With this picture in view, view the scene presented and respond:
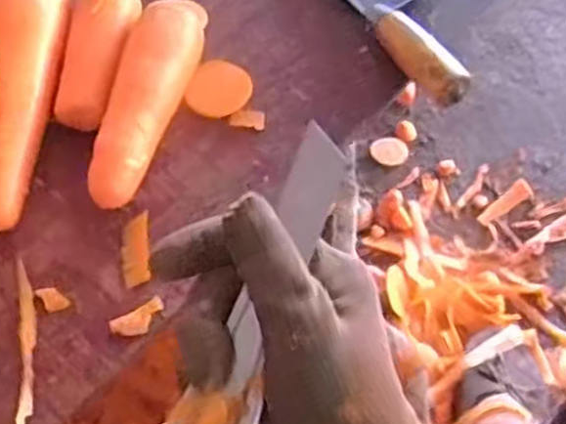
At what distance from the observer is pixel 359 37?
58.5cm

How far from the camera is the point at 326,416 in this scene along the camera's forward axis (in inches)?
11.91

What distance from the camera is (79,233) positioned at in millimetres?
526

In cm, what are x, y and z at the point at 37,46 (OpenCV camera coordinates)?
(-17.7, -12.0, 55.2)

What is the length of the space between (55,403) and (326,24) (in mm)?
333

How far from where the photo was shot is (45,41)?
0.56 meters

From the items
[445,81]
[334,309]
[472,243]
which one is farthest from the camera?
[472,243]

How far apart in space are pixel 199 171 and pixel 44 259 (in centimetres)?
11.9

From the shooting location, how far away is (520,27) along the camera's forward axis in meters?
1.03

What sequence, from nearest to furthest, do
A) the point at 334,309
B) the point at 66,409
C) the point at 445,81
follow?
the point at 334,309 → the point at 66,409 → the point at 445,81

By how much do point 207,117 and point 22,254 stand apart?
159 millimetres

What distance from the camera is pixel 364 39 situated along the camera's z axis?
0.58 metres

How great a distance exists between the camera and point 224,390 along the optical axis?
0.31 metres

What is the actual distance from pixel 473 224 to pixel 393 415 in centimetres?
60.6

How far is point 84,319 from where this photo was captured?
0.50 m

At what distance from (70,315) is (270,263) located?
0.24 metres

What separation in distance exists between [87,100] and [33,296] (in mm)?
141

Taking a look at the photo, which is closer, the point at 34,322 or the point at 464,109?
the point at 34,322

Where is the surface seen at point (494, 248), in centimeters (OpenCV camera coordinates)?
(23.5, 4.0, 87.6)

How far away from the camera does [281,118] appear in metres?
0.56

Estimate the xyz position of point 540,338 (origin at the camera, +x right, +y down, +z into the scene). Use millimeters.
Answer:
(267, 130, 826)

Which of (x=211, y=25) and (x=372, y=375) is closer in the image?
(x=372, y=375)
